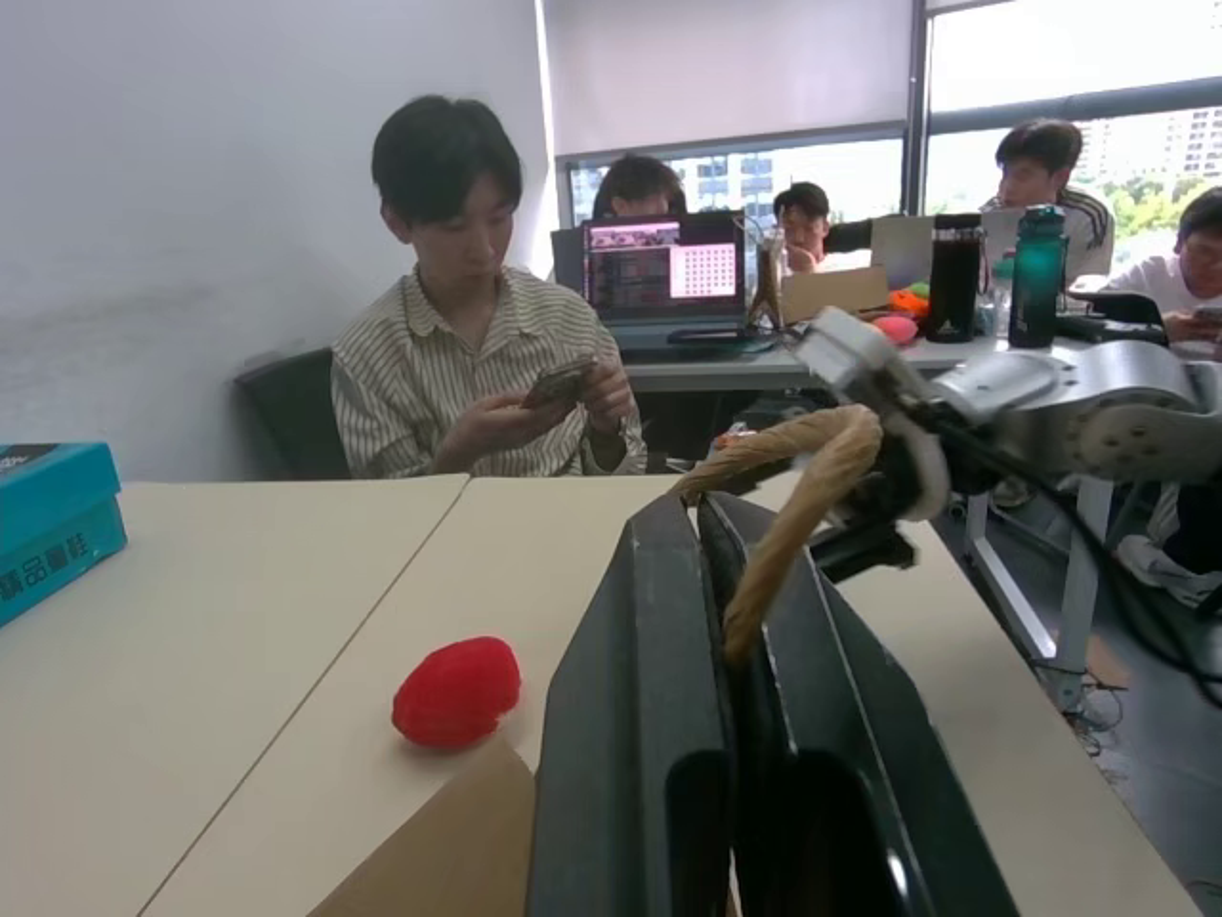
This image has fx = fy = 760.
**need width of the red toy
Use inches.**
To grasp the red toy, the gripper must open about 2.9 inches.

